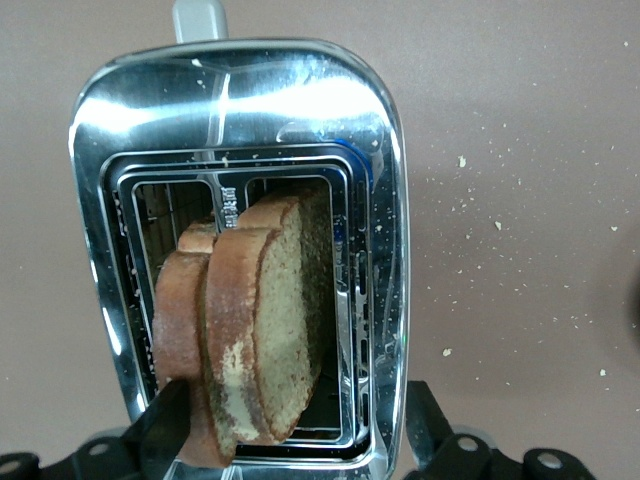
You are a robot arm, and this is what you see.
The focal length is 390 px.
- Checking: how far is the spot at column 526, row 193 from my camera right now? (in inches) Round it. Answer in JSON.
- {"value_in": 13}
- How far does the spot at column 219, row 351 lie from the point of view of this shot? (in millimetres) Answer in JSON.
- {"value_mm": 136}
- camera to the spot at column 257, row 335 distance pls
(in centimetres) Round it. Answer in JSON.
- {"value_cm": 14}
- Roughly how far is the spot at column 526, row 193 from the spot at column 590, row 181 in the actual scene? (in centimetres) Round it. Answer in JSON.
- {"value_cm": 5}
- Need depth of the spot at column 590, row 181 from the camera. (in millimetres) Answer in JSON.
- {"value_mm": 325}
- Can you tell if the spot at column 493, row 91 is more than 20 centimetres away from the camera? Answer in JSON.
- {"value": true}
